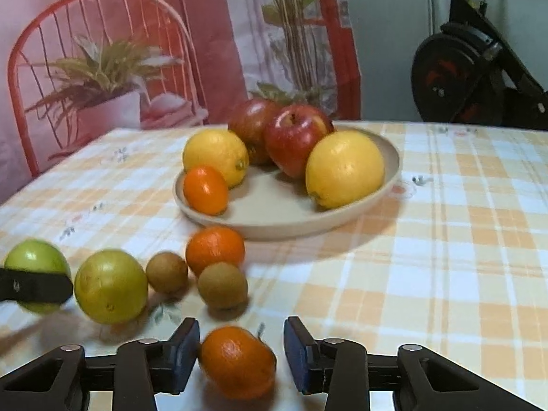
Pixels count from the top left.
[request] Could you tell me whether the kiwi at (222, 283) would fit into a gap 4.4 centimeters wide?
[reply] Yes.
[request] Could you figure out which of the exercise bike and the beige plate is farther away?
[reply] exercise bike
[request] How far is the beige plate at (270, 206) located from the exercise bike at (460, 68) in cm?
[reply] 115.4
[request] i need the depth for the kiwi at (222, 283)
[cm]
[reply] 19.4
